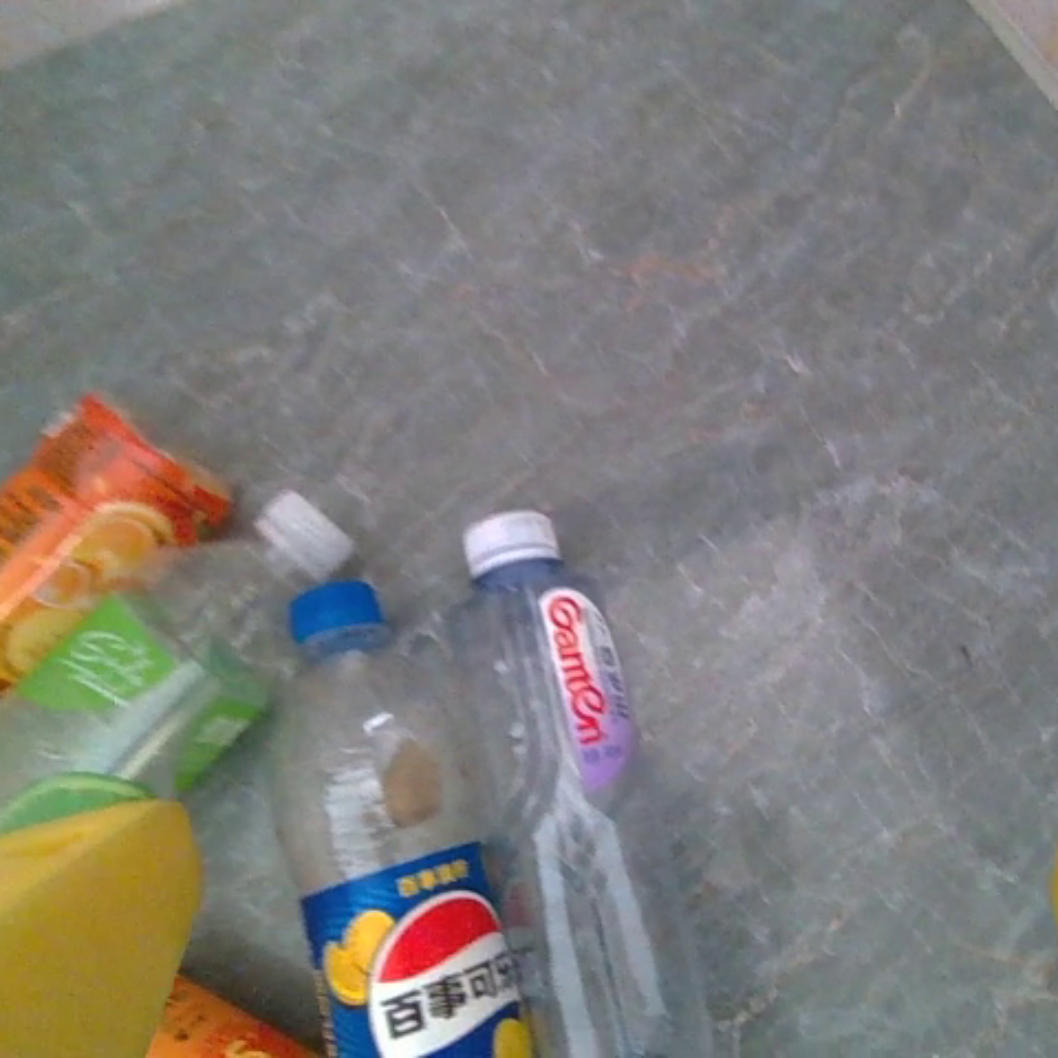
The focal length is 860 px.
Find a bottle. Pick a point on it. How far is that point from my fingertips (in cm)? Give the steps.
Where the fingertips would meet: at (627, 845), depth ≈ 9.3 cm
Bottle: at (578, 836), depth ≈ 26.1 cm
Ahead = object depth − fingertip depth = 26.1 − 9.3 = 16.8 cm
Right of the fingertips ≈ -1.4 cm
Down from the fingertips ≈ 6.0 cm
Total distance = √(ahead² + right² + down²) = √(16.8² + (-1.4)² + 6.0²) = 17.9 cm
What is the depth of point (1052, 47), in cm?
45.1
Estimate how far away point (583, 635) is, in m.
0.276
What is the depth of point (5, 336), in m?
0.384
